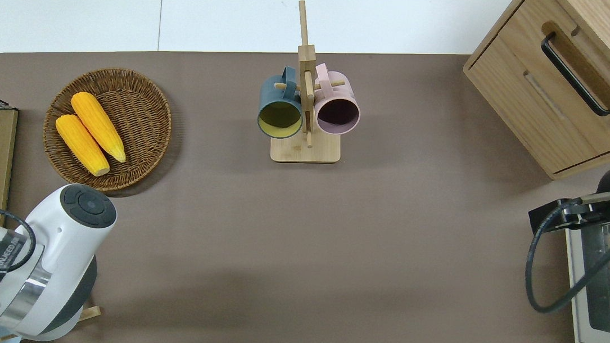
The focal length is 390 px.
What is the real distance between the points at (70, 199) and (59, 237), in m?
0.045
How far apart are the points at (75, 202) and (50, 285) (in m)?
0.099
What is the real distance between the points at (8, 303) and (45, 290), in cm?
3.3
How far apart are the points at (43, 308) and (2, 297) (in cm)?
3.9
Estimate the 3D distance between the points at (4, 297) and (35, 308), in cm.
3.1
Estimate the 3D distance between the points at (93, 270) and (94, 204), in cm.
8.3
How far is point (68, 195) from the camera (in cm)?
46.7
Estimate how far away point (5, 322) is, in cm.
42.2
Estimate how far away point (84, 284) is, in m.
0.469
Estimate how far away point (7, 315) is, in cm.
41.6
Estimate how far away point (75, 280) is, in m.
0.457
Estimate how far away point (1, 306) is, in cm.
41.0
